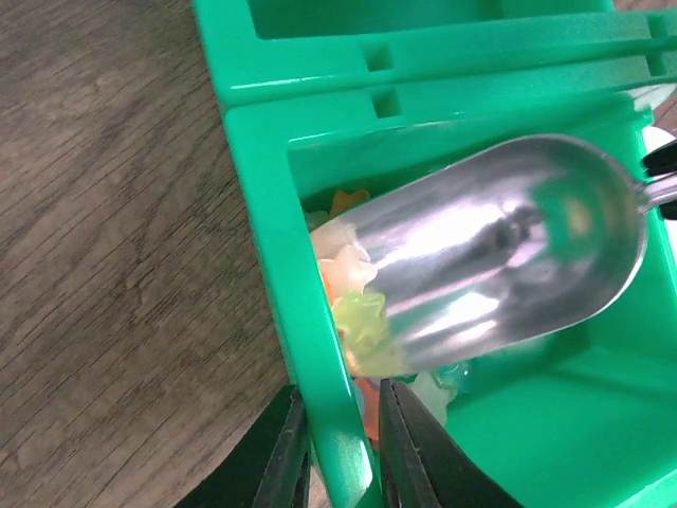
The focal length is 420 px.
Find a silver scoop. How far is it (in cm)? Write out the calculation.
Pixel: (513, 243)
Endpoints: (476, 155), (533, 336)
Size in the image = sqrt((533 - 476)^2 + (336 - 155)^2) = 190 px
Real size ≈ 5.6 cm
Distance = focal length * real size / size in the image = 420 * 5.6 / 190 = 12.4 cm
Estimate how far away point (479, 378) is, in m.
0.17
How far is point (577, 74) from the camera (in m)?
0.11
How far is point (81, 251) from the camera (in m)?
0.14
